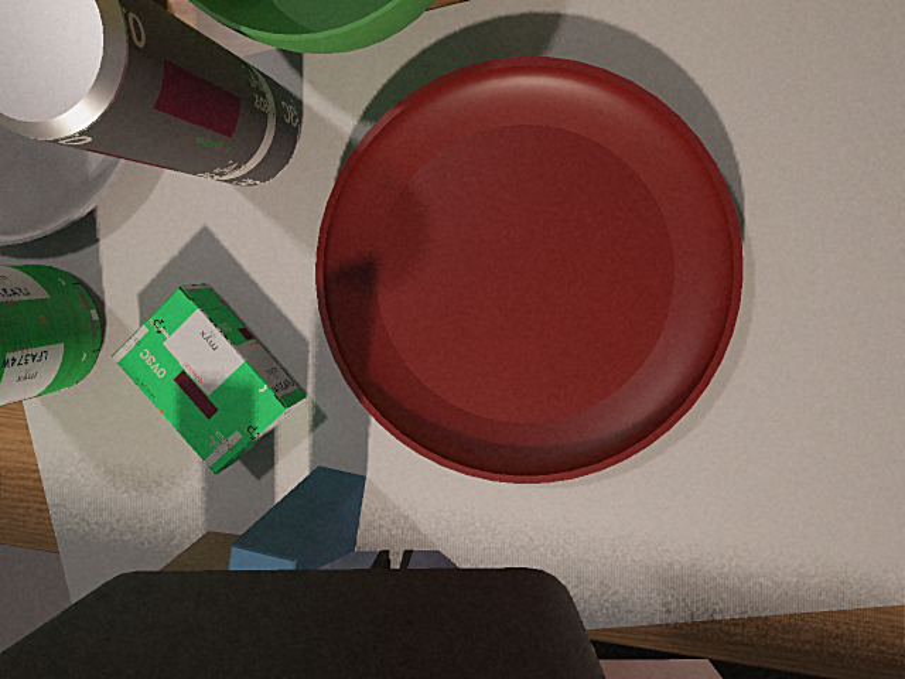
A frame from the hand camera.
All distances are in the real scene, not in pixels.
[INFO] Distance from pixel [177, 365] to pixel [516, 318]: 16.1 centimetres
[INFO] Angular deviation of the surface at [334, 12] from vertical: 90 deg
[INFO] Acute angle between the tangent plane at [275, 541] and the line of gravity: 0 deg
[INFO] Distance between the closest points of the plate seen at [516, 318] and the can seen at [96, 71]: 2.8 centimetres
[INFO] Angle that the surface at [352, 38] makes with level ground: 85 deg
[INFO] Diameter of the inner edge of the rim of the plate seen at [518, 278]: 17.9 centimetres
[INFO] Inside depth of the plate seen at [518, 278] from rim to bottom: 1.3 centimetres
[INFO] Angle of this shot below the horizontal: 79 deg
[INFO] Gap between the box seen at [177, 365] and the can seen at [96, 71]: 5.1 centimetres
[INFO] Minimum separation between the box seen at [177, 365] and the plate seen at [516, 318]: 2.8 centimetres
